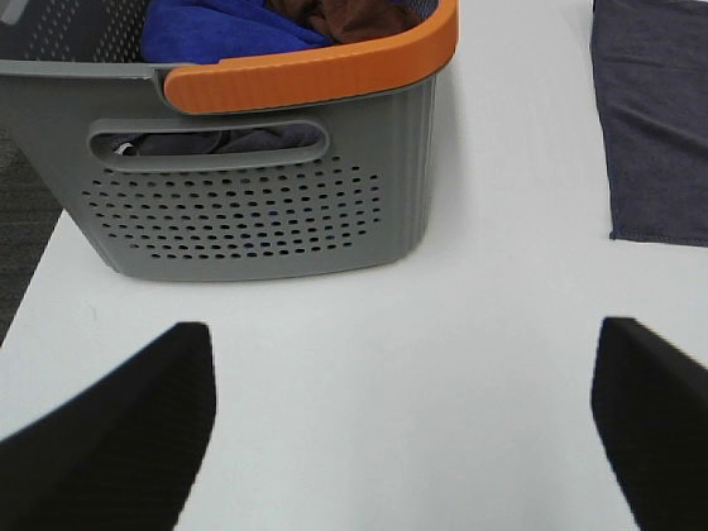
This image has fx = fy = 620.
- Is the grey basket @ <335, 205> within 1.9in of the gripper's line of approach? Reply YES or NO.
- NO
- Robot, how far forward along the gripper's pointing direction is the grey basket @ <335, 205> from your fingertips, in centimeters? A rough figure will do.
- Approximately 25cm
